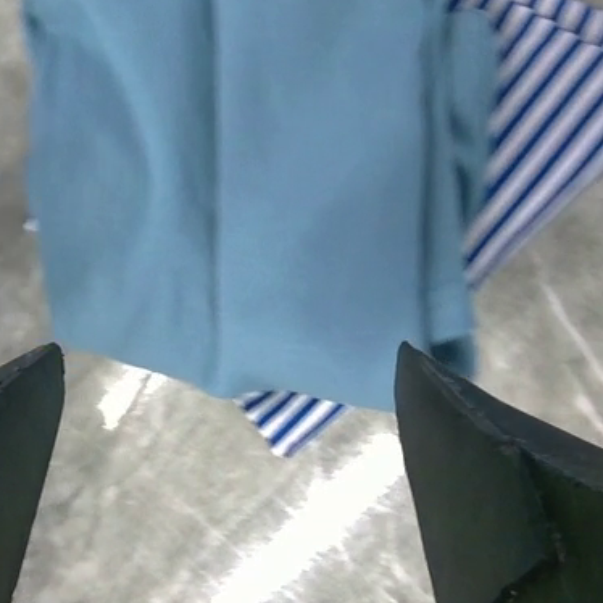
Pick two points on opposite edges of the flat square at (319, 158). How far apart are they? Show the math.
Actual span ≈ 18.1 cm
Edges: (29, 177), (488, 148)
Span in pixels = √((488 − 29)² + (177 − 148)²) = 460 px
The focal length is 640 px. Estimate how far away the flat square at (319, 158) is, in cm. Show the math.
Distance from the camera = focal length × actual span ÷ span in pixels = 640 × 18.1 ÷ 460 = 25.2 cm
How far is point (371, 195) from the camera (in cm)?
23.6
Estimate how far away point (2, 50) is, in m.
0.32
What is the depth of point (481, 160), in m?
0.23
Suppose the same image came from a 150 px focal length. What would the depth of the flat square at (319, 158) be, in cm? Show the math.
Distance from the camera = focal length × actual span ÷ span in pixels = 150 × 18.1 ÷ 460 = 5.9 cm
